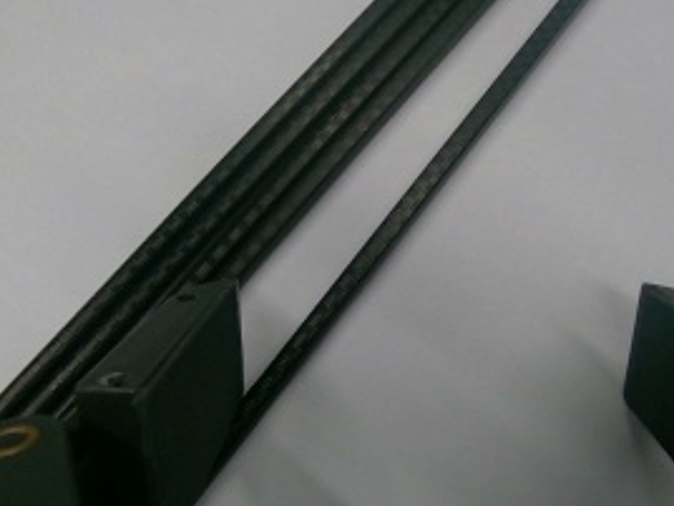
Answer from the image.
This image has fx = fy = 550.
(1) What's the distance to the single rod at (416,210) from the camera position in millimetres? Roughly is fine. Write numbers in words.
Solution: One hundred twenty-one millimetres
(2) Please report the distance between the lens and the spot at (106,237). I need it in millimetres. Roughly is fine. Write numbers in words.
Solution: One hundred twenty-three millimetres
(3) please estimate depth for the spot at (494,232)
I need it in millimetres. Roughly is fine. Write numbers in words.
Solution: One hundred seventeen millimetres
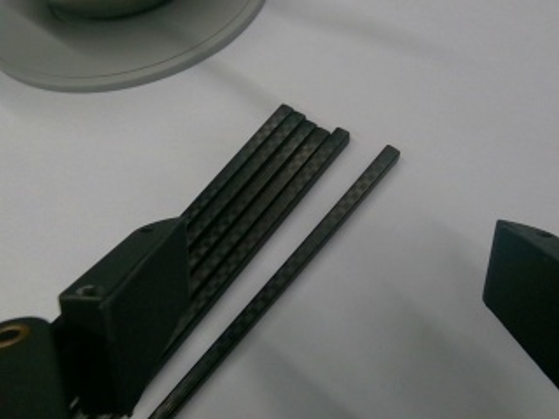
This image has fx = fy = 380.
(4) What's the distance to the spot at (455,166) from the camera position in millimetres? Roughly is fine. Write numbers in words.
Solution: One hundred forty-two millimetres
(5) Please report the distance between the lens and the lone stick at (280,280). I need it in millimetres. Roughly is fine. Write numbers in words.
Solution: One hundred twenty-six millimetres
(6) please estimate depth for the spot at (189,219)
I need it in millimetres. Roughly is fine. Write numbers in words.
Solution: One hundred thirty-eight millimetres
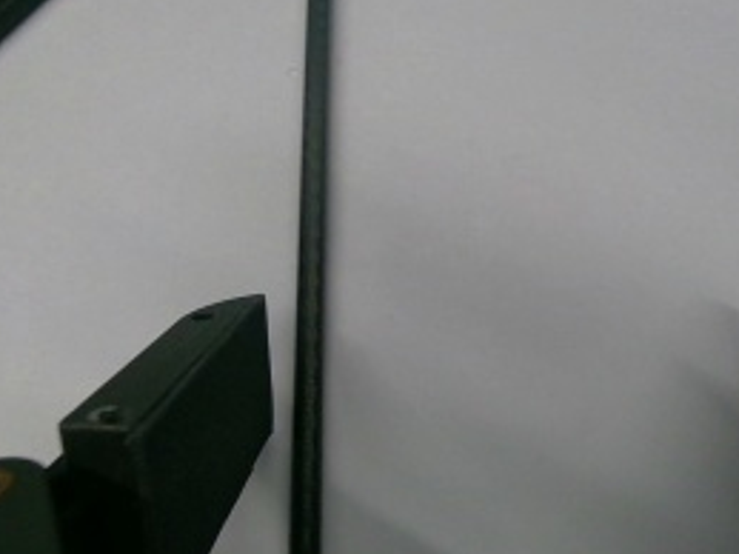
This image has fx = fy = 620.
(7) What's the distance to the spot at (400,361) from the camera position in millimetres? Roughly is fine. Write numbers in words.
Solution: One hundred thirteen millimetres
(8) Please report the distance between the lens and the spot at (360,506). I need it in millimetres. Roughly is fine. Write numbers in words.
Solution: One hundred five millimetres
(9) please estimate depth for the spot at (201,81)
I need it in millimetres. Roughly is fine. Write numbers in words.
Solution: One hundred forty-three millimetres
